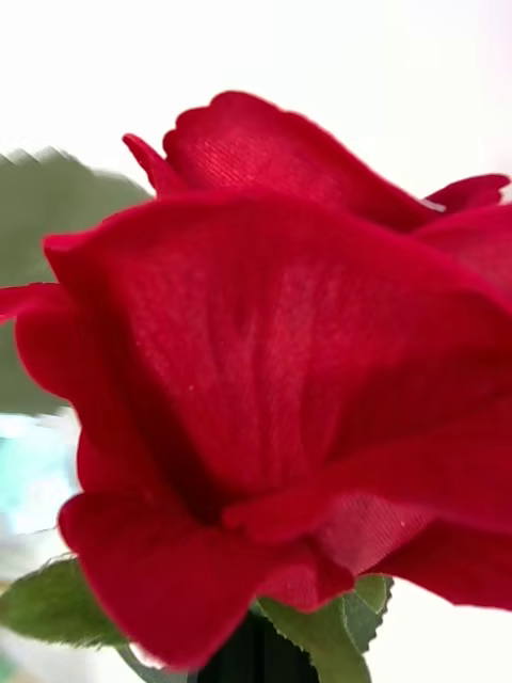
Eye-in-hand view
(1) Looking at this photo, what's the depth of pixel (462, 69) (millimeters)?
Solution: 93
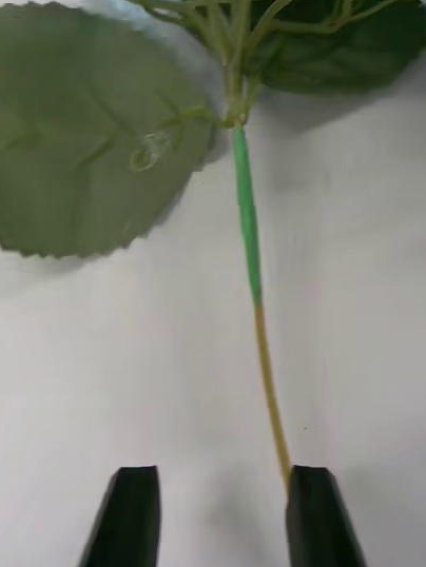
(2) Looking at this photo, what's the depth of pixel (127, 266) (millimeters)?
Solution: 145
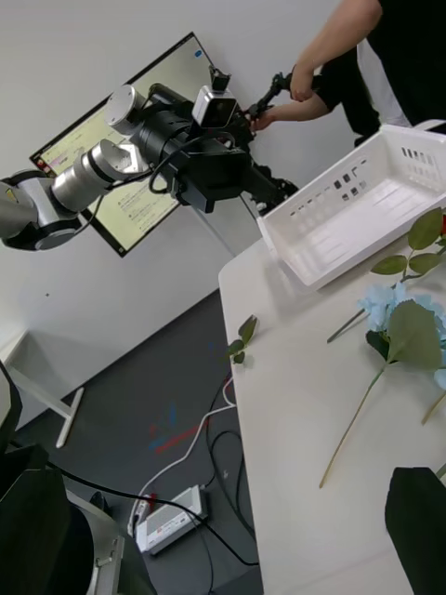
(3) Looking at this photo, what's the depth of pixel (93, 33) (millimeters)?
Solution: 2024
